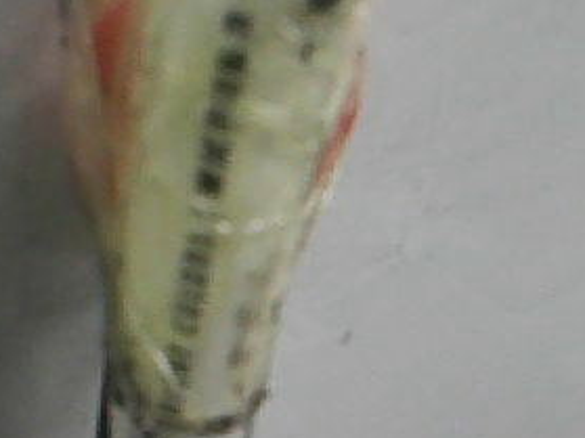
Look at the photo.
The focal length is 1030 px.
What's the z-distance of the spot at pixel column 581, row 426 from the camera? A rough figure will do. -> Approx. 164 mm
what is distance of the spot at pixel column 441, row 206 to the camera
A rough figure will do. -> Approx. 123 mm
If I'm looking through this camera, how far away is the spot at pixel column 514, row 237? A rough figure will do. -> Approx. 133 mm
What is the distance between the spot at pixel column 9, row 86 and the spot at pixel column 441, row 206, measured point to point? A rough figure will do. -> Approx. 55 mm
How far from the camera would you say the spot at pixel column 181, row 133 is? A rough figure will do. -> Approx. 72 mm
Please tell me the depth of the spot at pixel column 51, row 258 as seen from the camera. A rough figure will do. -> Approx. 100 mm
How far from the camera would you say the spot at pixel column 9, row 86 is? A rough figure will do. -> Approx. 89 mm
